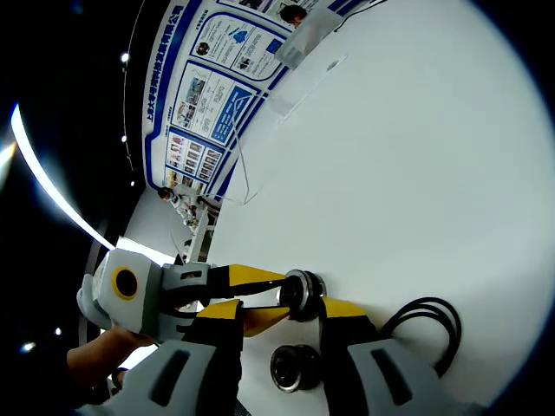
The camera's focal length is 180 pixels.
Of the point at (x=188, y=173) and the point at (x=198, y=133), the camera is closer to the point at (x=198, y=133).
The point at (x=205, y=127) lies at roughly 238 cm from the camera.
Relative to the camera, the point at (x=177, y=321) sits at a depth of 12 cm.
Looking through the camera, the point at (x=183, y=157) is about 293 cm away.
